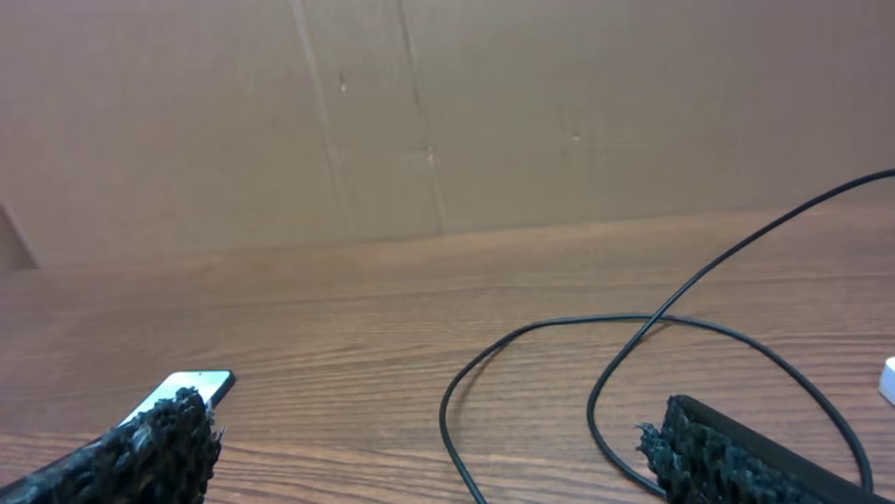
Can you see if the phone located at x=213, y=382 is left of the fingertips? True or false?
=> True.
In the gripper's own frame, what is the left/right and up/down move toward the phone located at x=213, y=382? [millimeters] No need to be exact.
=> 216 millimeters left; 216 millimeters down.
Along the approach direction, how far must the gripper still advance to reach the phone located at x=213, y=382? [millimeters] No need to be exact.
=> About 258 millimeters.
